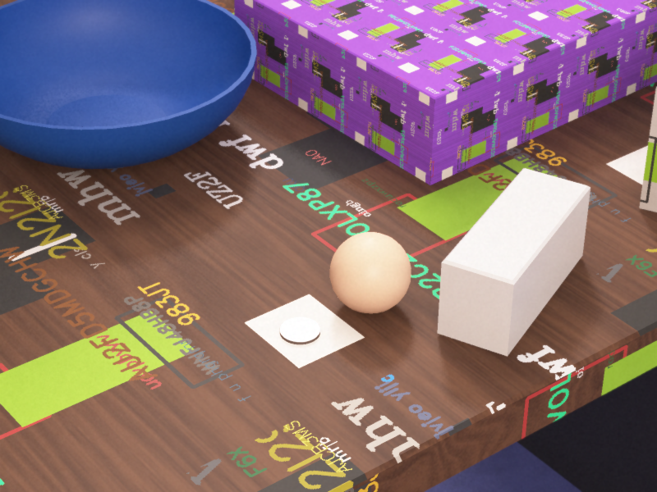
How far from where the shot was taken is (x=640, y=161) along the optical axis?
917 mm

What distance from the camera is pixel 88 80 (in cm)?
97.7

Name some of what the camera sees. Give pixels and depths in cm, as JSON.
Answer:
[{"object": "bowl", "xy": [117, 78], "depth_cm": 98.0}, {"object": "block", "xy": [512, 261], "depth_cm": 75.6}]

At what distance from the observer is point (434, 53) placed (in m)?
0.905

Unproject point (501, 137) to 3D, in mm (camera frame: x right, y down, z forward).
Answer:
(98, -62, 916)

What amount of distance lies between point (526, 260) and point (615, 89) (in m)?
0.249

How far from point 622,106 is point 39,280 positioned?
0.372 m

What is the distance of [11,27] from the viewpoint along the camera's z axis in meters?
0.965

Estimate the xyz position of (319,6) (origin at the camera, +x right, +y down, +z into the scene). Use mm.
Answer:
(-5, -142, 954)

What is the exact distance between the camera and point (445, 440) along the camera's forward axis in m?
0.722

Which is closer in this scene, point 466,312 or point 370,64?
point 466,312

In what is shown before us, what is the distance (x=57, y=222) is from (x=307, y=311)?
0.154m

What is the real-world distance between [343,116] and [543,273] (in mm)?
200

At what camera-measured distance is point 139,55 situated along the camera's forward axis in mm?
985

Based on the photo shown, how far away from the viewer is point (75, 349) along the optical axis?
769mm

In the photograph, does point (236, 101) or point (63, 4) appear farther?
point (63, 4)

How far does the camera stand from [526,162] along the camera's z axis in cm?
91.5
